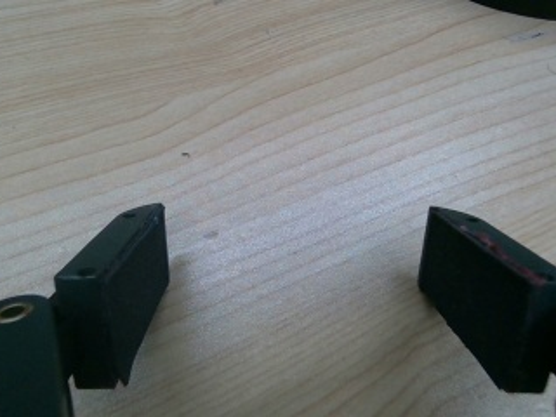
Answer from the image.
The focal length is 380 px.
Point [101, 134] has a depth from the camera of 5 inches.
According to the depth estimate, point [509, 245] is 3 inches from the camera.
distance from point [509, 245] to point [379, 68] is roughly 4 inches
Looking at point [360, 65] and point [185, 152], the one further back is point [360, 65].
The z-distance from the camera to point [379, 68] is 6 inches.
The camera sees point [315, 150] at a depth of 5 inches.
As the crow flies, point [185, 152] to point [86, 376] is 3 inches.
